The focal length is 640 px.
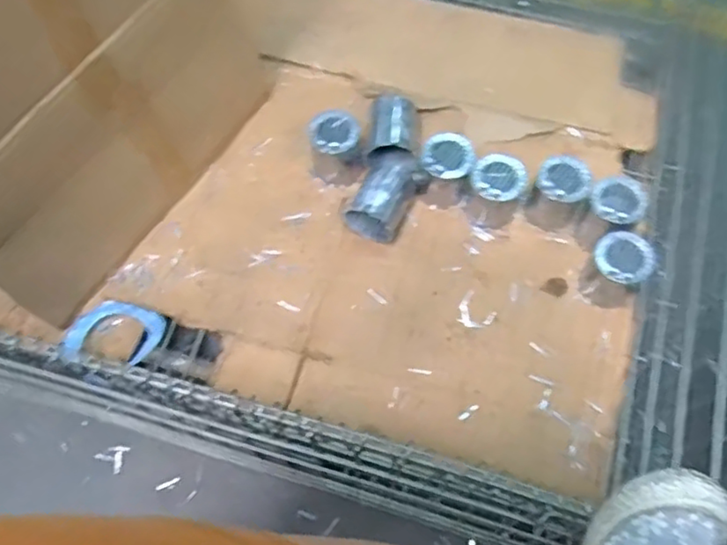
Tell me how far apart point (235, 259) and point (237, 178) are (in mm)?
161

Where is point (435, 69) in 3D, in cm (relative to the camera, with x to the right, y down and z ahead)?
(14.3, -40.8, 127.0)

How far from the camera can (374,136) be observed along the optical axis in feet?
3.650

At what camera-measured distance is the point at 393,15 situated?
4.087 ft

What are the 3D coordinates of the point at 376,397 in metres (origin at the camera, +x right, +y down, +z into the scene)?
(0.020, 0.199, 1.006)

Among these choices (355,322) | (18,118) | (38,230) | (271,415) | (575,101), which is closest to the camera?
(271,415)

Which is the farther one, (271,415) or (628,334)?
(628,334)

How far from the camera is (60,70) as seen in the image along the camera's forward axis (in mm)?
812

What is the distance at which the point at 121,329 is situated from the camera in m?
1.063

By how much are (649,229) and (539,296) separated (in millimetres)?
232

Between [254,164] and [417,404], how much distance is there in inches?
20.55

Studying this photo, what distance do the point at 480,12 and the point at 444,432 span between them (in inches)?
31.04

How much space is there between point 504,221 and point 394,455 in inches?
21.98

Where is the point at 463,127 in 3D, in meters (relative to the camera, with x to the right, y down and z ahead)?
(0.189, -0.275, 1.200)

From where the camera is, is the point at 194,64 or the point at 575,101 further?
the point at 575,101

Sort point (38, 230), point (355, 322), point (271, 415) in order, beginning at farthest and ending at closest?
point (355, 322) > point (38, 230) > point (271, 415)

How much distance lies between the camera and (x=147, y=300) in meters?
1.077

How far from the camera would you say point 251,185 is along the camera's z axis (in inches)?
45.41

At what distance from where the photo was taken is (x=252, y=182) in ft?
3.795

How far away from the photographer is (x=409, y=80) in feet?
4.203

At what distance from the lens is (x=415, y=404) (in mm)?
1002

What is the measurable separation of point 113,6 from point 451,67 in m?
0.676

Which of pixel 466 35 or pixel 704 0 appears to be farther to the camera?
pixel 466 35
